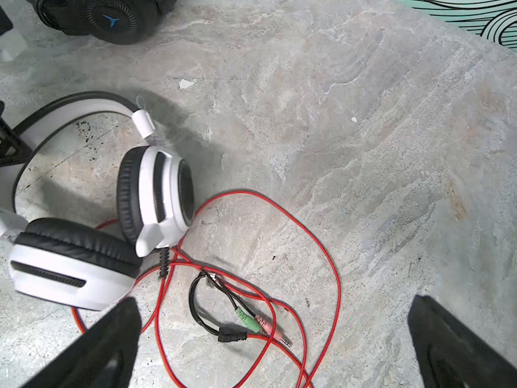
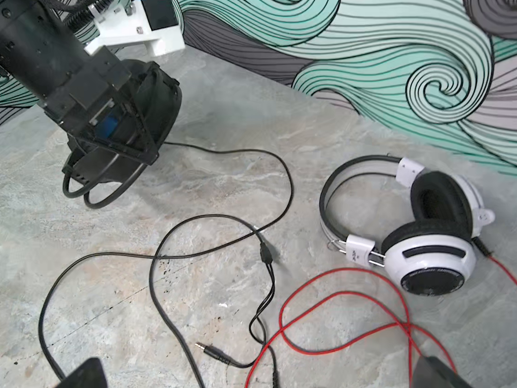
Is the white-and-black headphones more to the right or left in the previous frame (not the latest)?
Left
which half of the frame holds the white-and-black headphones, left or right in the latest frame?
Right
